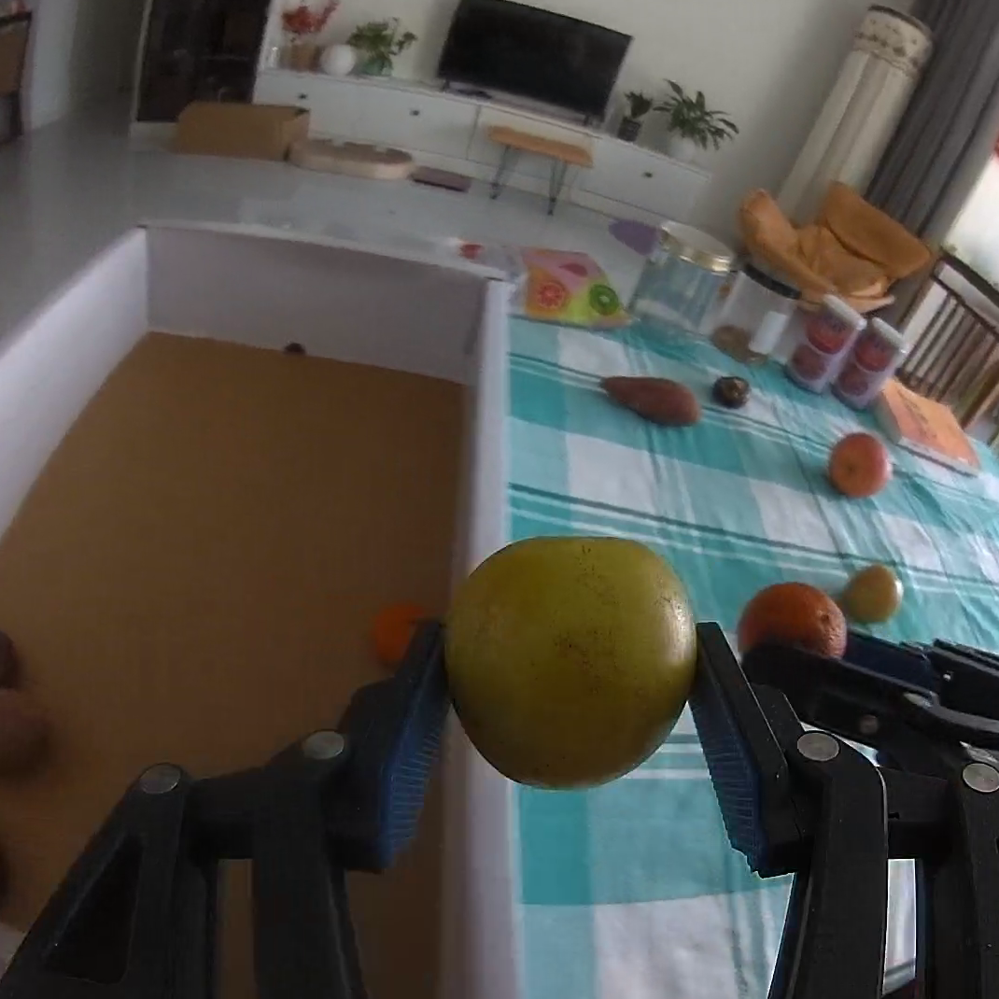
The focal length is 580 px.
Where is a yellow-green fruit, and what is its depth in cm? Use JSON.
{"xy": [570, 640], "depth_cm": 9.4}
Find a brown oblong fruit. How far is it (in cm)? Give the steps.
Pixel: (658, 401)
Endpoints: (608, 394), (701, 407)
Apparent span = sqrt((701 - 608)^2 + (407 - 394)^2) = 94 px
Physical span: about 8.6 cm
Depth = focal length * physical span / apparent span = 580 * 8.6 / 94 = 53.1 cm
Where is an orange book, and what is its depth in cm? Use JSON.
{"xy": [923, 426], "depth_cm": 72.7}
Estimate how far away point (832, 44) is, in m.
2.146
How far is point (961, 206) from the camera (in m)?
1.955
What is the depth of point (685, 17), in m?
2.116
